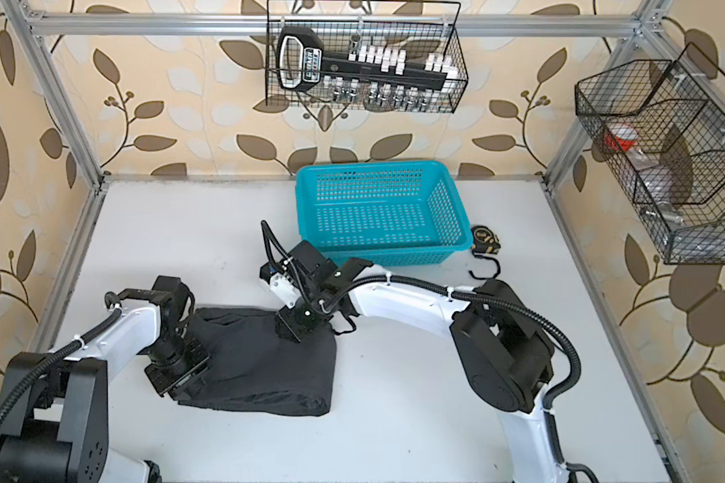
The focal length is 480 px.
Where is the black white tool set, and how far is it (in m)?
(302, 64), 0.866 m
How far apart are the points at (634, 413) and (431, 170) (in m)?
0.608
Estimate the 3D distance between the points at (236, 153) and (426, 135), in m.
0.473
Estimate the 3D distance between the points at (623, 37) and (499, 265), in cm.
51.5
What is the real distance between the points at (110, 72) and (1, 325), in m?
0.556
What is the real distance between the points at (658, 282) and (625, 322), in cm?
13.2
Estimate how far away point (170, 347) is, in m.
0.741
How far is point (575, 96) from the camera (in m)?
0.884
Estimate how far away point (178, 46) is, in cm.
98.5
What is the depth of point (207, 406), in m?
0.857
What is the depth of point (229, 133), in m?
1.163
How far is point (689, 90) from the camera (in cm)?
79.6
